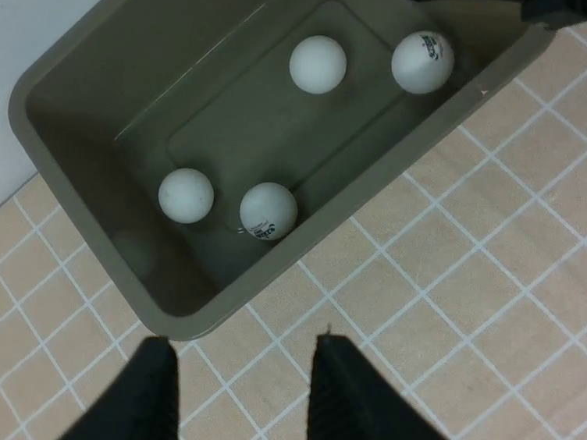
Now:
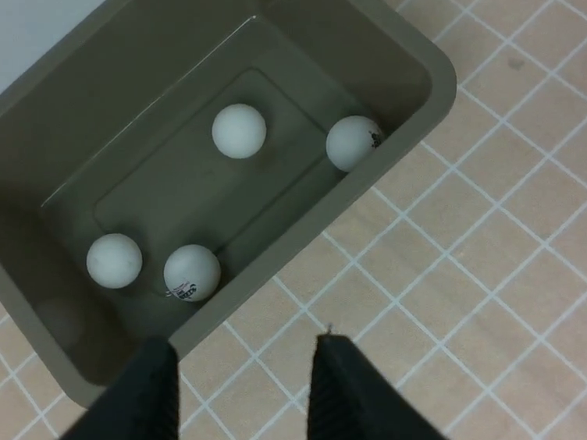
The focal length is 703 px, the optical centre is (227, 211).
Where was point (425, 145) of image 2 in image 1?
[518, 82]
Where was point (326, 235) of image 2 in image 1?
[407, 176]
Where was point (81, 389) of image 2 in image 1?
[157, 318]
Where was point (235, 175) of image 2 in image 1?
[312, 112]
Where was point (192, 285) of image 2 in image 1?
[271, 225]
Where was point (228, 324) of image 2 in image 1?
[301, 264]
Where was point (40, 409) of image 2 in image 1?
[115, 337]
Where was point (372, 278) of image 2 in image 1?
[454, 221]
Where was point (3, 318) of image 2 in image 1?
[80, 247]
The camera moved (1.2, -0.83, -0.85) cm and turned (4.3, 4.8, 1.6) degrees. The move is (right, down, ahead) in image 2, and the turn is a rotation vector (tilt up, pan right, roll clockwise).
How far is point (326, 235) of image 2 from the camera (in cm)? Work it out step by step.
Same point in image 1: (407, 176)
Lens distortion: small
With the camera's turn undone = (407, 176) rotated by (-4.3, -4.8, -1.6) degrees = (345, 225)
Parallax in x = 345 − 326 = 19 px
Pixels from centre = 345 − 227 = 118 px
Depth = (focal length × move right − pixels from centre × move ahead) ÷ parallax = (703 × 1.2 − 118 × (-0.85)) ÷ 19 = (843.6 − (-100.3)) ÷ 19 = 943.9 ÷ 19 = 49.7 cm
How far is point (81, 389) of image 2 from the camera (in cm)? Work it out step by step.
Same point in image 1: (157, 318)
Lens distortion: small
With the camera's turn undone = (157, 318) rotated by (-4.3, -4.8, -1.6) degrees = (99, 377)
Parallax in x = 99 − 81 = 18 px
Pixels from centre = 99 − 227 = -128 px
Depth = (focal length × move right − pixels from centre × move ahead) ÷ parallax = (703 × 1.2 − (-128) × (-0.85)) ÷ 18 = (843.6 − 108.8) ÷ 18 = 734.8 ÷ 18 = 40.8 cm
